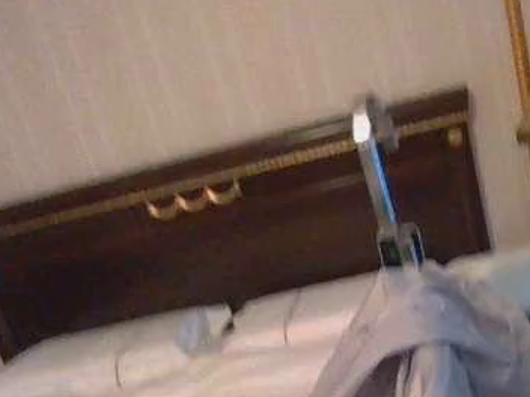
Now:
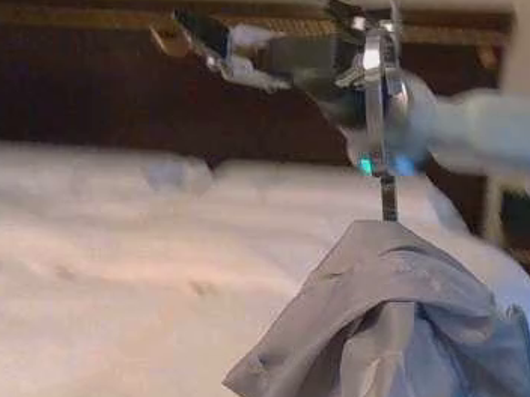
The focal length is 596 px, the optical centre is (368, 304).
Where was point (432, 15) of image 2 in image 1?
[393, 114]
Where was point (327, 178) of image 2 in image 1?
[344, 290]
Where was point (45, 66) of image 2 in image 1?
[61, 261]
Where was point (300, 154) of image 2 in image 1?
[309, 271]
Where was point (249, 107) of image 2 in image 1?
[250, 244]
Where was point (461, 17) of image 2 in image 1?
[420, 108]
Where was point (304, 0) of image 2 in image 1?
[273, 136]
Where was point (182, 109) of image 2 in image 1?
[191, 262]
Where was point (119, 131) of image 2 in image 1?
[141, 298]
